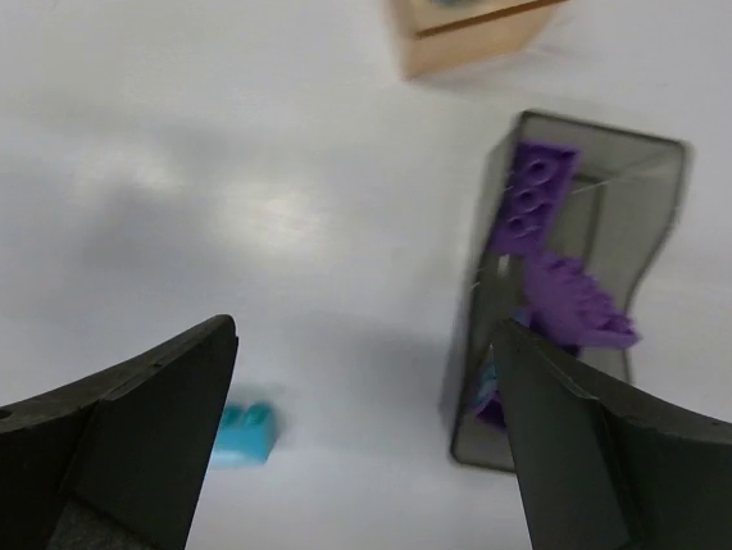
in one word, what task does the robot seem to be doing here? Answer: sorting
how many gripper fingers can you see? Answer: two of them
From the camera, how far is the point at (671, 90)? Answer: Approximately 278 millimetres.
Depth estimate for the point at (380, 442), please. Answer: Approximately 287 millimetres.
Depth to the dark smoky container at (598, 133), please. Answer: Approximately 221 millimetres.
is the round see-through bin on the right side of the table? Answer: it's on the right, but it isn't round, it's long and boxy
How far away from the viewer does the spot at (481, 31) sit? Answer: Approximately 229 millimetres.
